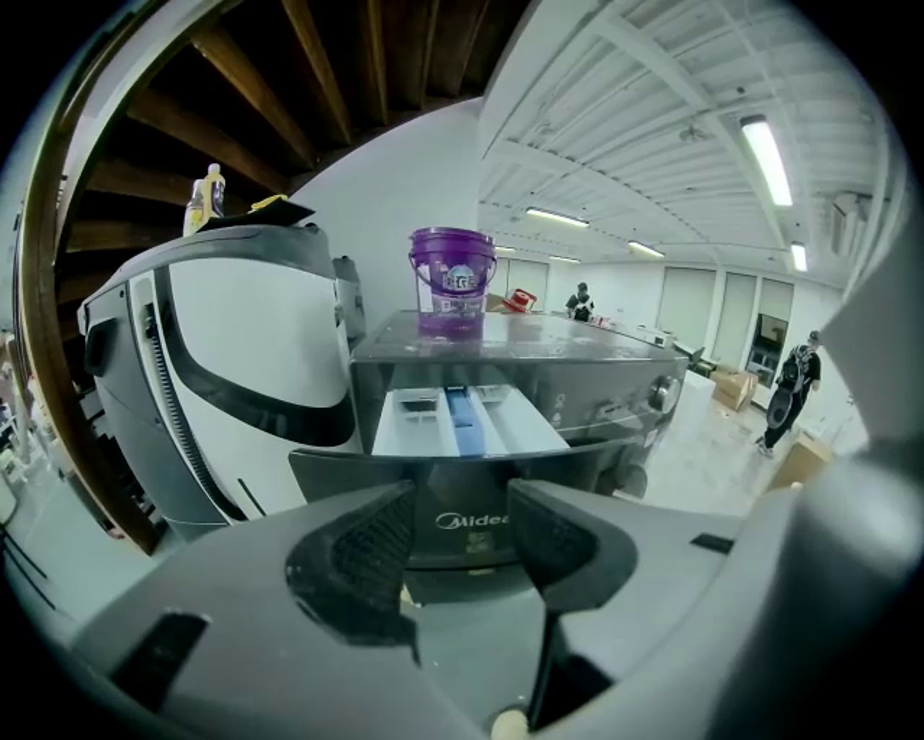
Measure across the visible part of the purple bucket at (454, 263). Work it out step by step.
Physical span ≈ 13.0 cm
Edges: (417, 283), (487, 283)
Apparent span = 487 − 417 = 70 px
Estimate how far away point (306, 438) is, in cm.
38.9
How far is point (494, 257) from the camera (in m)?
0.39
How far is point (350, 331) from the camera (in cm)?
110.9
